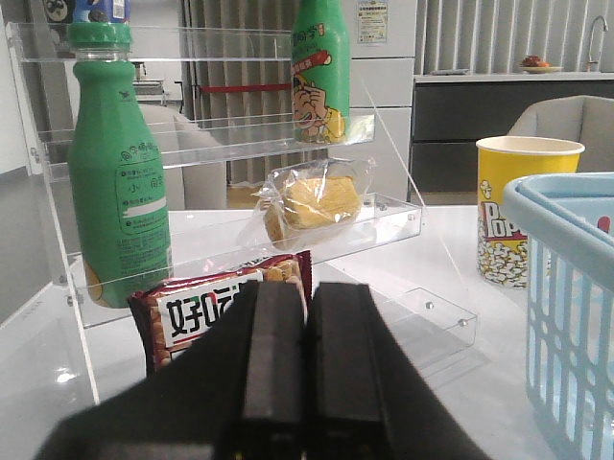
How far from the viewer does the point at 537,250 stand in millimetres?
342

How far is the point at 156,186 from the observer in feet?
1.17

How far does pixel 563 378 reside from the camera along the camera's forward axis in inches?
12.58

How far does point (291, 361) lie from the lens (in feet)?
0.28

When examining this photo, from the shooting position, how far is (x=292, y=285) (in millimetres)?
113

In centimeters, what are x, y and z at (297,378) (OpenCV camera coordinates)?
(-0.2, 2.9, 8.1)

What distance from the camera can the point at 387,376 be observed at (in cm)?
8.0

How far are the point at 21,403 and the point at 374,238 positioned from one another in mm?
354

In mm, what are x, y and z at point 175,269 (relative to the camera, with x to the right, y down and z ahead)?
(-102, 47, 363)

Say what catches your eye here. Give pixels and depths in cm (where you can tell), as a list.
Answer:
- maroon snack packet (207,307): 34.0 cm
- yellow popcorn cup (504,182)
- bread (311,201): 42.6 cm

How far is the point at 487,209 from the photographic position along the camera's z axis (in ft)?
1.95

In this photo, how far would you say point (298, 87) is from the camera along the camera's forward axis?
0.51 metres

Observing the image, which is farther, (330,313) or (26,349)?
(26,349)

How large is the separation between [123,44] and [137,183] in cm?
9.6

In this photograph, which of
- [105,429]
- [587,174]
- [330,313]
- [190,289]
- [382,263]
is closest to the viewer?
[105,429]

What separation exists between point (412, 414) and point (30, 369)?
49.8cm

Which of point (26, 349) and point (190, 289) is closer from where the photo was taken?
point (190, 289)

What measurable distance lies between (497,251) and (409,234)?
16.2 cm
